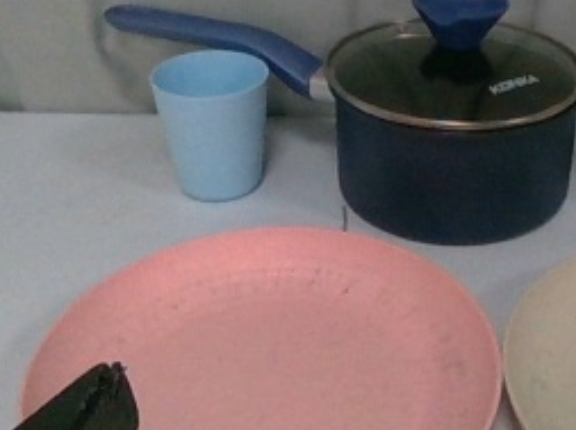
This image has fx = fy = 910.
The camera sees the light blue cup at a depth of 62.2 centimeters.
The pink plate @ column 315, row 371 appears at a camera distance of 47.3 centimeters.
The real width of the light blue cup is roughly 6.4 centimeters.
